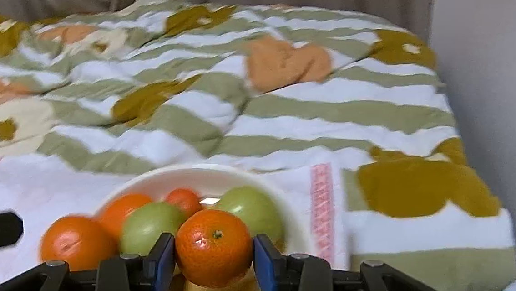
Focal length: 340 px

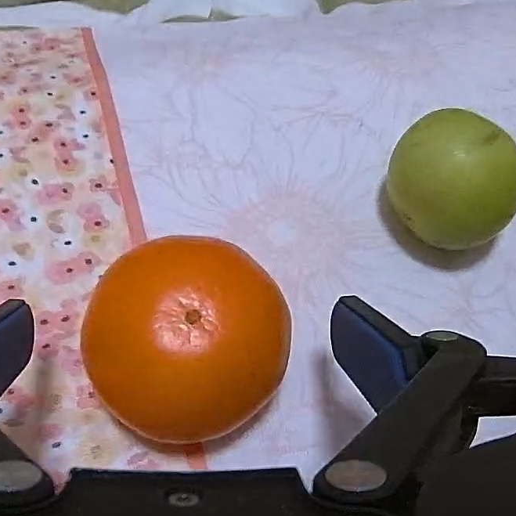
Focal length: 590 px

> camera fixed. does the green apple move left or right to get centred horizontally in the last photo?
left
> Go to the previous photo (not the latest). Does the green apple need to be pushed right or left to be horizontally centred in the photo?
right
